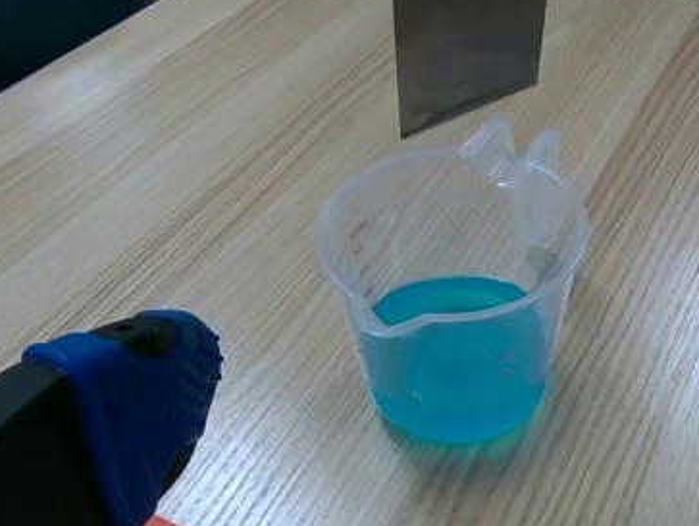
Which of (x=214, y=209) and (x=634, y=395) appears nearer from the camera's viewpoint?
(x=634, y=395)

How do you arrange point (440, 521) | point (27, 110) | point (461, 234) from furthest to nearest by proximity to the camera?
point (27, 110) → point (461, 234) → point (440, 521)

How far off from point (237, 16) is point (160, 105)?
0.441 feet

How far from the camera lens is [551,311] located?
25.5 cm

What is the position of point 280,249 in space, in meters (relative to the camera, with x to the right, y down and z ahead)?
(-0.034, -0.006, 0.399)

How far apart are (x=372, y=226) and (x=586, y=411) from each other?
0.375 ft

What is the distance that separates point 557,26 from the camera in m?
0.549

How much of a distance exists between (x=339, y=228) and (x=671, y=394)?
15.1 cm

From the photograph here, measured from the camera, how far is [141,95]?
54.3cm

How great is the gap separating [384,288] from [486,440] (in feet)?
0.253

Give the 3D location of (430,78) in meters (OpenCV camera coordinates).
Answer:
(0.028, -0.062, 0.256)

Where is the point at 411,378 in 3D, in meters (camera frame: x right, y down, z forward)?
(0.022, 0.041, 0.264)

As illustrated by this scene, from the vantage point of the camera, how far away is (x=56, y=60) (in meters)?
0.597

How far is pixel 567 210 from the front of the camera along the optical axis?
0.881ft

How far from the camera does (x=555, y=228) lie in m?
0.280

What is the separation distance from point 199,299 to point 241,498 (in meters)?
0.117

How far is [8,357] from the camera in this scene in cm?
36.7

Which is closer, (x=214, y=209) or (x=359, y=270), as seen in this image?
(x=359, y=270)

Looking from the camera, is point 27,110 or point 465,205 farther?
point 27,110

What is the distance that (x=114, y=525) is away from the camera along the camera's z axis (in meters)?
0.096

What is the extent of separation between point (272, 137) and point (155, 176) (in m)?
0.073

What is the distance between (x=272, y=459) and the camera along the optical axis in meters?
0.302

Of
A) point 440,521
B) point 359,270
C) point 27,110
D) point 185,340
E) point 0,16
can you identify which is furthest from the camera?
point 0,16
